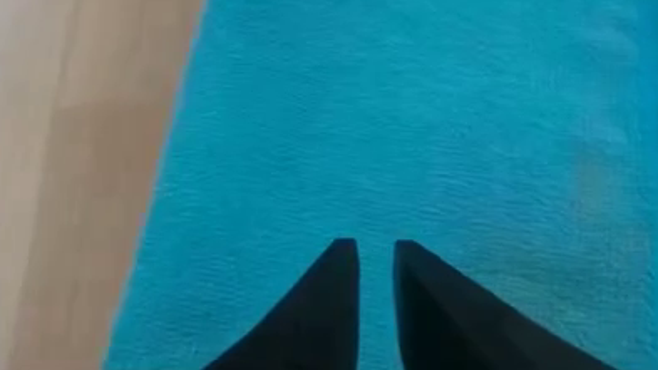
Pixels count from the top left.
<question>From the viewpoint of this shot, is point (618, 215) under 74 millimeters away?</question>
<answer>No.</answer>
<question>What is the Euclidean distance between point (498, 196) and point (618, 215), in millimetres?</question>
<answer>33 millimeters.</answer>
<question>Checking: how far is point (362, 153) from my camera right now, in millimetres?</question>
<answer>161 millimeters.</answer>
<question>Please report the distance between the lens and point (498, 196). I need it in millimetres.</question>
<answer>151 millimeters.</answer>
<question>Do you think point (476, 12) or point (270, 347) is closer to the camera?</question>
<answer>Point (270, 347).</answer>
